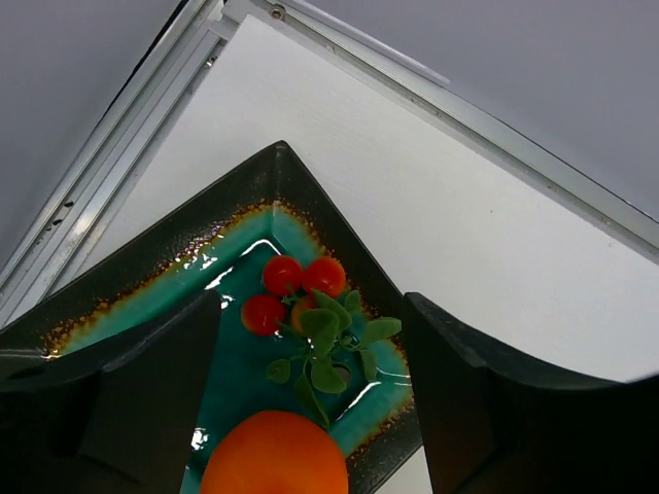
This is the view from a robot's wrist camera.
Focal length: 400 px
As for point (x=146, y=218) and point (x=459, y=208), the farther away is point (x=459, y=208).
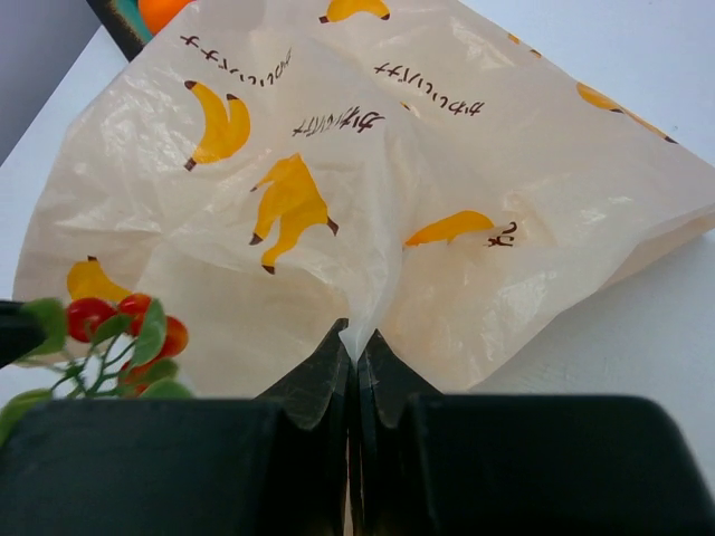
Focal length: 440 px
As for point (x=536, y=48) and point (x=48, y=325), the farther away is point (x=536, y=48).
